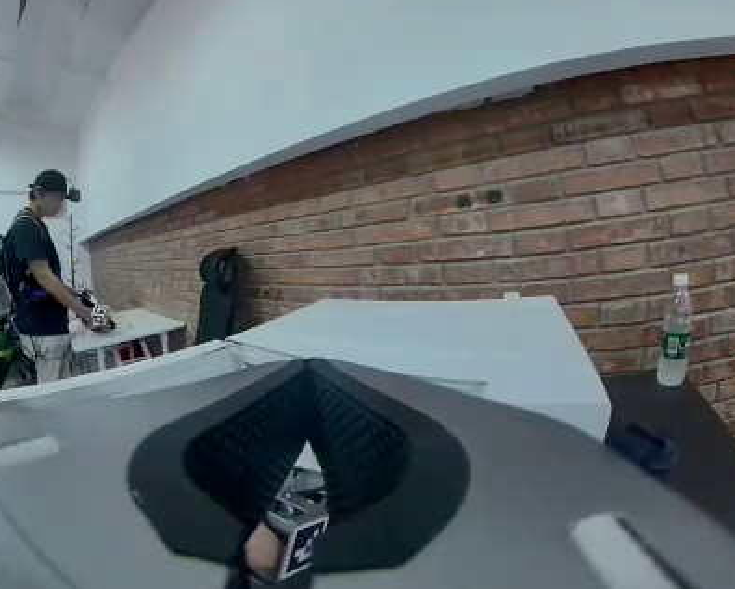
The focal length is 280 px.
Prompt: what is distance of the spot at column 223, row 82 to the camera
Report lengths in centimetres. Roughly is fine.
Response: 76 centimetres

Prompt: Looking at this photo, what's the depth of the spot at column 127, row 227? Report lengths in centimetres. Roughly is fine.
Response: 178 centimetres

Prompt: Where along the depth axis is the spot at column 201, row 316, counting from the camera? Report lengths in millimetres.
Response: 1157 millimetres

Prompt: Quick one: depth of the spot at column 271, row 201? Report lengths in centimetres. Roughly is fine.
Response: 95 centimetres

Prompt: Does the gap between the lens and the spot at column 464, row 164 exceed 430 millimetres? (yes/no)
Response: Yes

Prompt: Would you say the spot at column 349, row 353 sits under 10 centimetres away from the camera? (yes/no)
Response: No

